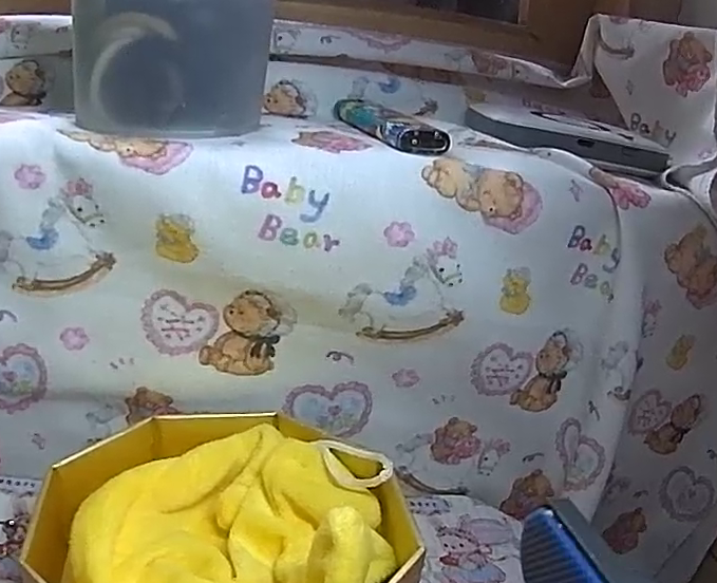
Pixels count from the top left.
Query: For this photo, is pixel (653, 116) or pixel (430, 169) closer to the camera?
Result: pixel (430, 169)
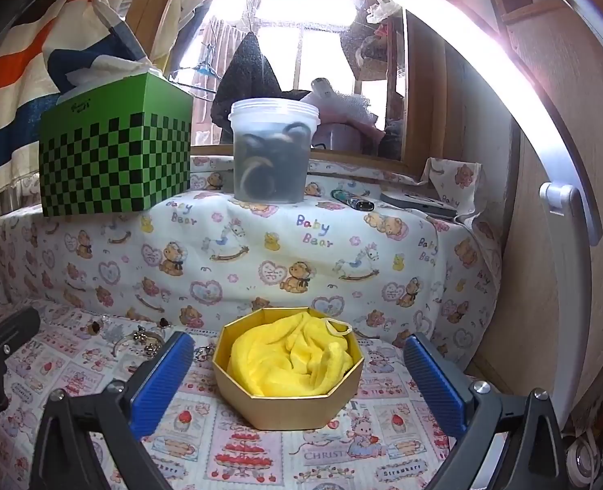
Query: For this photo, is pixel (472, 109) or pixel (435, 110) closer to the camera?
Result: pixel (472, 109)
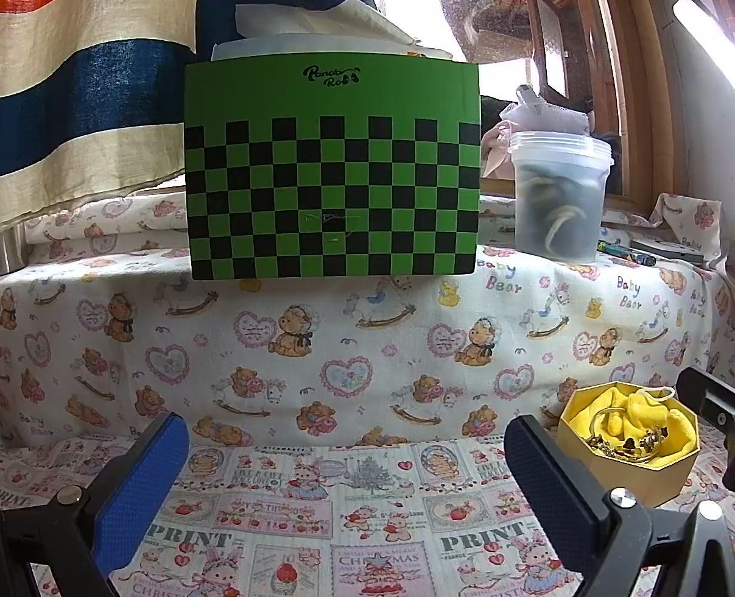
Query: For this photo, is pixel (500, 64) or pixel (365, 158) closer to the camera?
Result: pixel (365, 158)
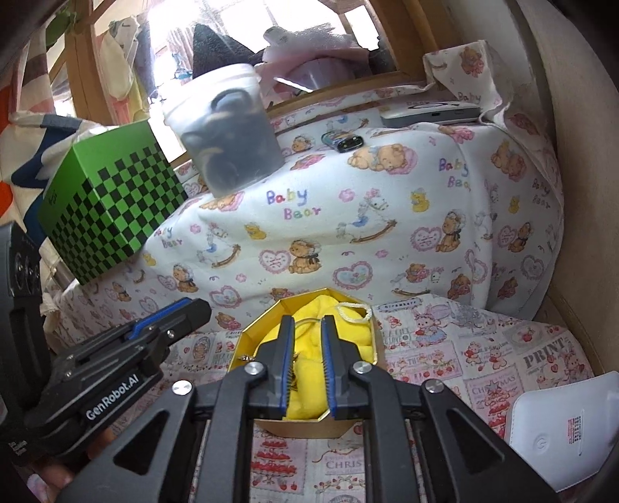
Query: For this photo, is pixel (276, 59) or pixel (475, 241) closer to the camera?
Result: pixel (475, 241)
